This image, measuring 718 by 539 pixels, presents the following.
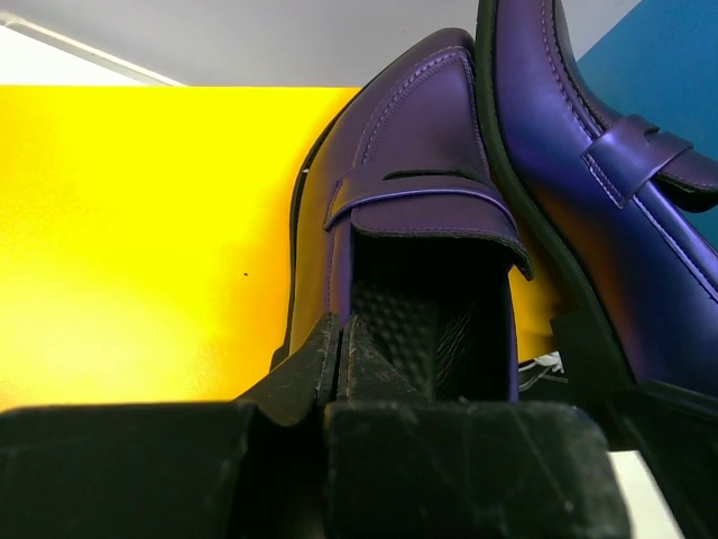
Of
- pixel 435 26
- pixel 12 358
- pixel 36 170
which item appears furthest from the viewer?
pixel 435 26

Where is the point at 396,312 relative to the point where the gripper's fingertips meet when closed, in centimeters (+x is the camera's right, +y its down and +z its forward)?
(2.3, 0.2, 6.7)

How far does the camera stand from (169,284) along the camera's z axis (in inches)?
8.58

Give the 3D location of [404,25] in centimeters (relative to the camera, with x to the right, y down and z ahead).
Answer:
(4.1, -24.5, 42.6)

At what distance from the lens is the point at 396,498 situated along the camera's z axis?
0.031 meters

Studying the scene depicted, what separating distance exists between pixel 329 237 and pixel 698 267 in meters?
0.161

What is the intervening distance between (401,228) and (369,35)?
0.359 metres

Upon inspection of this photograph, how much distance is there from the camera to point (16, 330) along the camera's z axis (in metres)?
0.192

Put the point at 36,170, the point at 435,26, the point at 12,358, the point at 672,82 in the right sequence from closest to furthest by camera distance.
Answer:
the point at 12,358, the point at 36,170, the point at 672,82, the point at 435,26

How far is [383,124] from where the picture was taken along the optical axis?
0.216m

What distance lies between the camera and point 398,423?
0.033 m

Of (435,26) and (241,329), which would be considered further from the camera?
(435,26)

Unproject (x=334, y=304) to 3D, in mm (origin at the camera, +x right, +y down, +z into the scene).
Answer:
(-9, 10, 153)

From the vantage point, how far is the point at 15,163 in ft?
0.692

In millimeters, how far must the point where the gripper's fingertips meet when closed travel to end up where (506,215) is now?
85

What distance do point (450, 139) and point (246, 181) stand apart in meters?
0.114

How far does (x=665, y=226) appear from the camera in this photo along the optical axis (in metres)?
0.194

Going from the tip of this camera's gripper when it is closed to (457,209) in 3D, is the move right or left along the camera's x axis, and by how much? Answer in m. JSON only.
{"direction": "right", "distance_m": 0.043}

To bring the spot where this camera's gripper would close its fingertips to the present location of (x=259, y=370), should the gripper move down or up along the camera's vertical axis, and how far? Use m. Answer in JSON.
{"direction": "down", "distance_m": 0.031}

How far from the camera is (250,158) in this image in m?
0.251

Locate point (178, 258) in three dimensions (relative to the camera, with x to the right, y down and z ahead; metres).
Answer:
(-0.093, -0.009, 0.223)

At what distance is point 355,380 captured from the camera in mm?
89

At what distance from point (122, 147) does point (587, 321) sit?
26.1cm

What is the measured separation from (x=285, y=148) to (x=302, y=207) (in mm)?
67

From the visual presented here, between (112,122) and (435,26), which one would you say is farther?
(435,26)

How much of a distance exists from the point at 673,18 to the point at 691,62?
0.030 meters
